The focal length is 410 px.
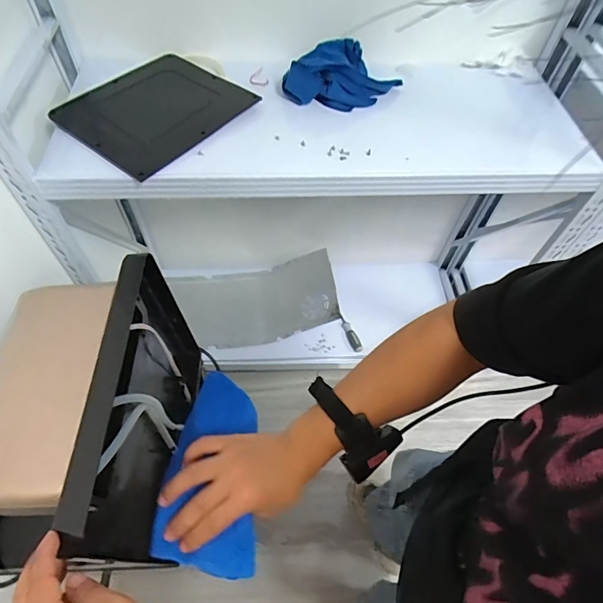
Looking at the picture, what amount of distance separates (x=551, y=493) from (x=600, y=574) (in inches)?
2.09

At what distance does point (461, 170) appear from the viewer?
3.332ft

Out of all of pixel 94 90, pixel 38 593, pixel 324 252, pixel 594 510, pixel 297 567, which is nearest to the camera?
pixel 594 510

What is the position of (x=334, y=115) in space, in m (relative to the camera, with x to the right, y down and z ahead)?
(0.070, -0.398, 0.882)

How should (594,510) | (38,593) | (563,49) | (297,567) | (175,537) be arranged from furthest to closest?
1. (297,567)
2. (563,49)
3. (175,537)
4. (38,593)
5. (594,510)

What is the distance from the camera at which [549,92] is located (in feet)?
3.252

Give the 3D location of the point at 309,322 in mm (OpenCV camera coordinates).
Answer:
(27, 71, 1399)

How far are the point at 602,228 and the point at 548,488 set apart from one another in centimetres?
91.9

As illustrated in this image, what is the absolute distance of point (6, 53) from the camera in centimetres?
90.7

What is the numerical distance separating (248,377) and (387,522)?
625mm

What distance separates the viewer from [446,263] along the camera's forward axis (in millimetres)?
1611

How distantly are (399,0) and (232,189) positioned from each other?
439 mm

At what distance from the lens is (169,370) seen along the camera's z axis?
0.657 meters

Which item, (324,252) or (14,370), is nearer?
(14,370)

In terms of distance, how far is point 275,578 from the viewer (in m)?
1.147

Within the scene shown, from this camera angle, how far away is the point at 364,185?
787 mm

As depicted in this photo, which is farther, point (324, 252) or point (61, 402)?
point (324, 252)

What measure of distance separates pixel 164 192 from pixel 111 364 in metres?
0.408

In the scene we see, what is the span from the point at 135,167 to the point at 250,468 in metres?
0.583

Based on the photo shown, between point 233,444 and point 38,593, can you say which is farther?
point 233,444

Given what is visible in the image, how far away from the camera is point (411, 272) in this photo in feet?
5.331

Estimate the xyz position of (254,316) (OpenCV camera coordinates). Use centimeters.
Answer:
(-16.4, 5.4, 143.2)

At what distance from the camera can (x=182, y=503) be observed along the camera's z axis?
15.68 inches
